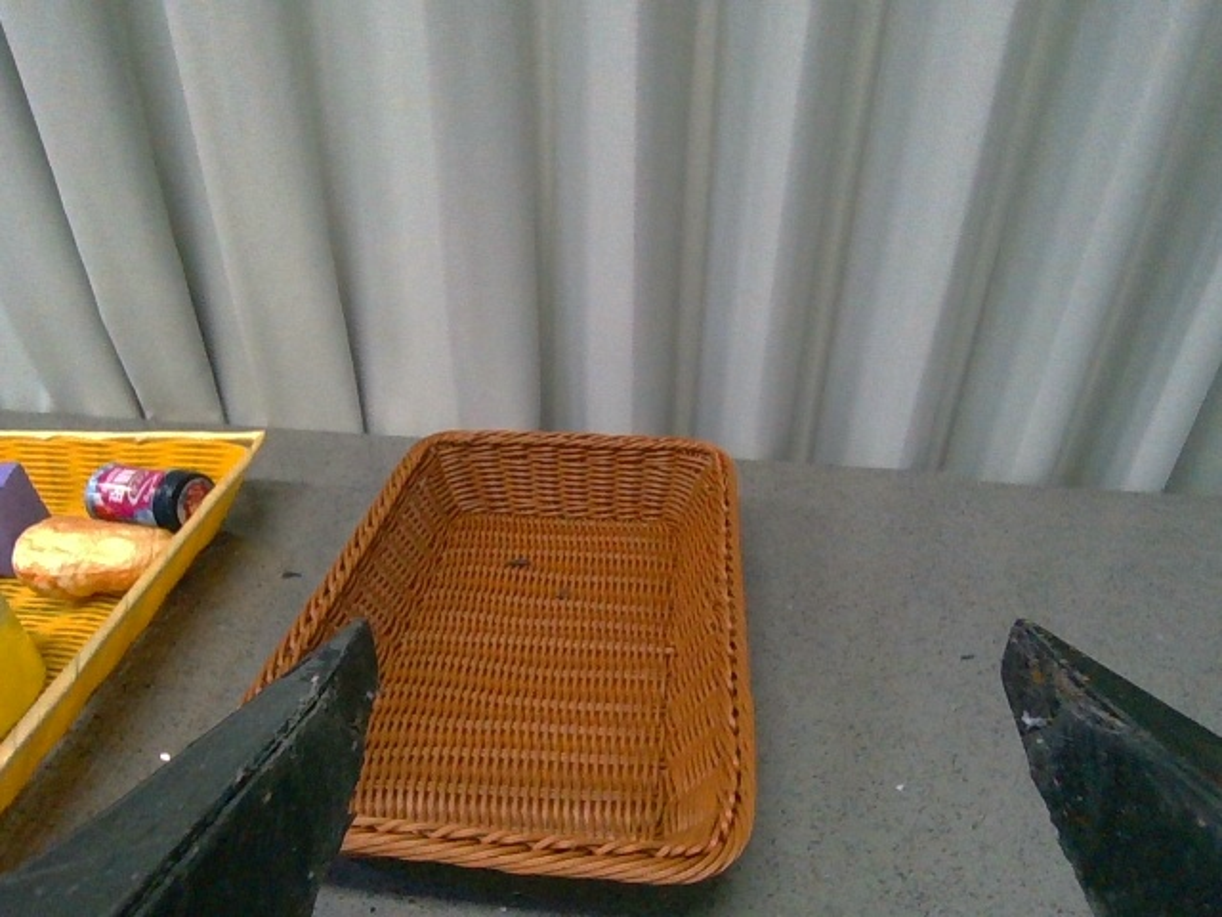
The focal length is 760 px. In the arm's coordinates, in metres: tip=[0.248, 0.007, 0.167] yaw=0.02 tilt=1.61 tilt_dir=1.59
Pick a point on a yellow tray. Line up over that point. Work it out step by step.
Yellow tray: at (90, 640)
Spot straight below the gripper: below the picture
Offset right in the picture ~ -0.299 m
Offset up in the picture ~ 0.244 m
Picture right, in the arm's axes = (cos(yaw), sin(yaw)) = (cos(0.02), sin(0.02)) = (1.000, 0.020)
Picture up, in the arm's axes = (-sin(yaw), cos(yaw)) = (-0.020, 1.000)
Move = offset right * picture right + offset up * picture up = -0.299 * (1.000, 0.020) + 0.244 * (-0.020, 1.000) = (-0.304, 0.238) m
Goal = tip + move = (0.248, 0.007) + (-0.304, 0.238) = (-0.056, 0.245) m
Length of the move = sqrt((-0.304)**2 + 0.238**2) = 0.386 m
Lined up to begin with (within 0.02 m)? 0.386 >= 0.02, so no
